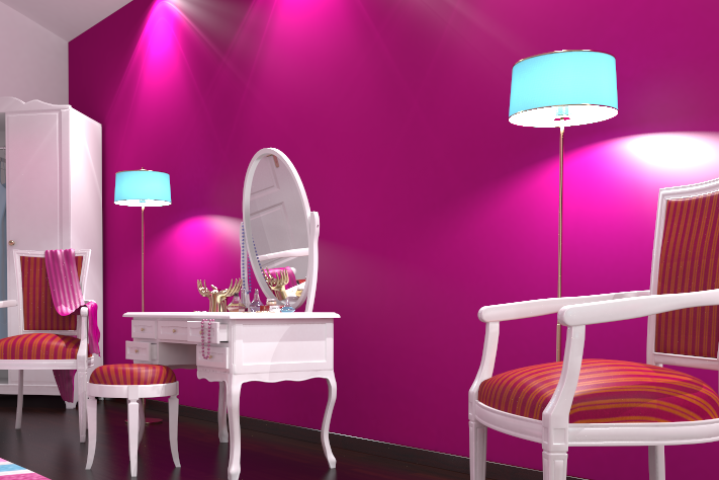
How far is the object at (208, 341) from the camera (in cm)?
319.7
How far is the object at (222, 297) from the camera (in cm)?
392.6
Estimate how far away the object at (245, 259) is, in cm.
391.7
